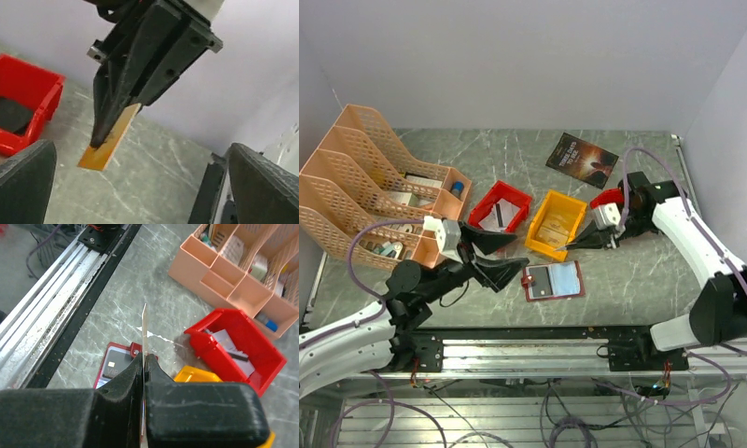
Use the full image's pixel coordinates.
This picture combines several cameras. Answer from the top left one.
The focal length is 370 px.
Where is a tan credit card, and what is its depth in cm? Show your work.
Position in the image: (97, 157)
Endpoints: (89, 169), (124, 108)
Span in the image = √((124 − 89)² + (169 − 108)²) = 70 px
Real span ≈ 5.7 cm
Distance from the camera = focal length × real span / span in the image = 370 × 5.7 / 70 = 30.1 cm
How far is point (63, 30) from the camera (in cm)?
82.6
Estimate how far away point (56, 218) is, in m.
0.480
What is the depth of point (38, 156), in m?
0.127
